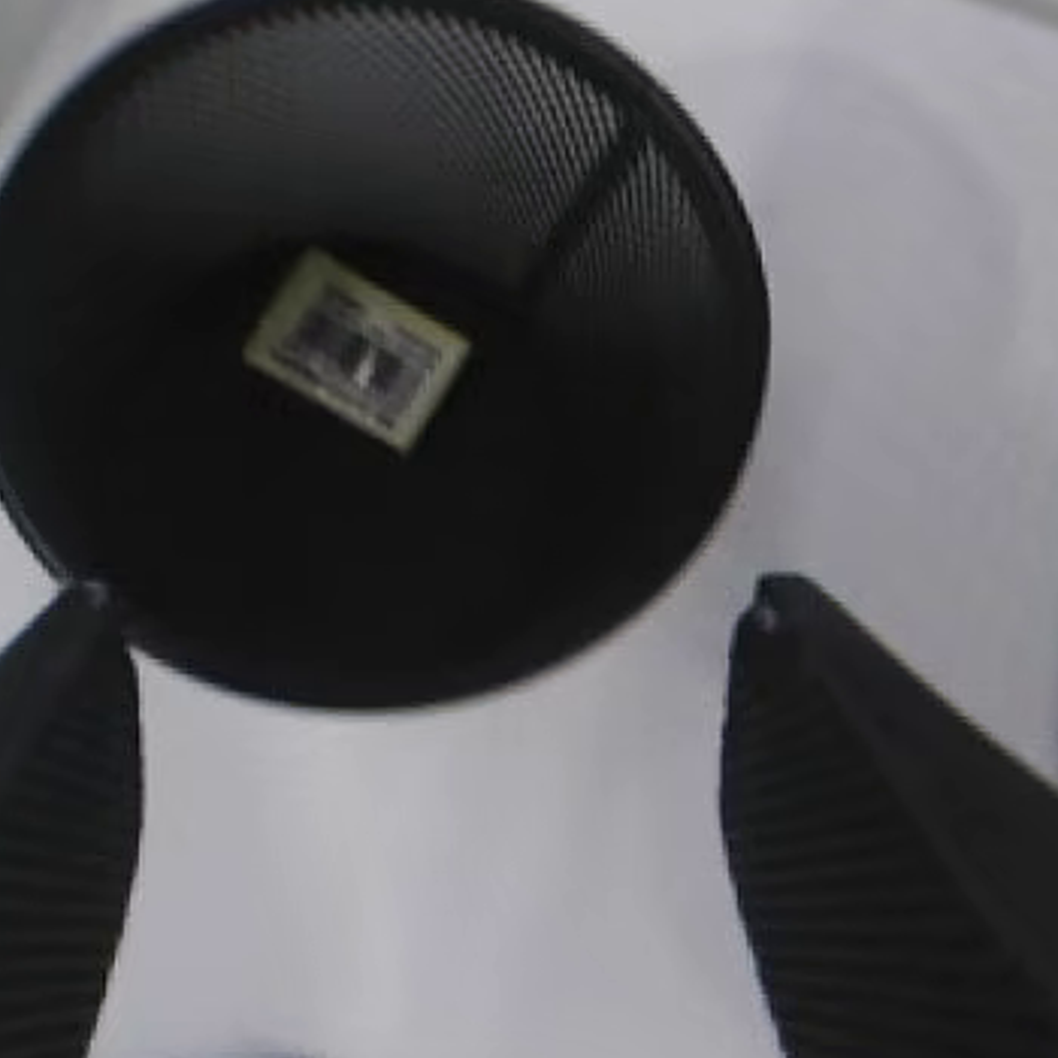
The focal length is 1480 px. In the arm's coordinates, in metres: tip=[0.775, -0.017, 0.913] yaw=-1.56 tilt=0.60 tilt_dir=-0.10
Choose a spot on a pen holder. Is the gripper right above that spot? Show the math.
Pen holder: pixel (370, 337)
Where the gripper would land: (359, 593)
Gap right in the picture ≈ 0.002 m
Gap up in the picture ≈ 0.041 m
Picture right, in the arm's axes = (cos(yaw), sin(yaw)) = (cos(-1.56), sin(-1.56)) = (0.011, -1.000)
Picture up, in the arm's axes = (-sin(yaw), cos(yaw)) = (1.000, 0.011)
Move = gap right * picture right + gap up * picture up = 0.002 * (0.011, -1.000) + 0.041 * (1.000, 0.011) = (0.041, -0.002) m
Target = tip + move = (0.775, -0.017) + (0.041, -0.002) = (0.816, -0.019) m
Length of the move = sqrt(0.041^2 + (-0.002)^2) = 0.041 m
Lined up (within 0.02 m)? 0.041 >= 0.02, so no
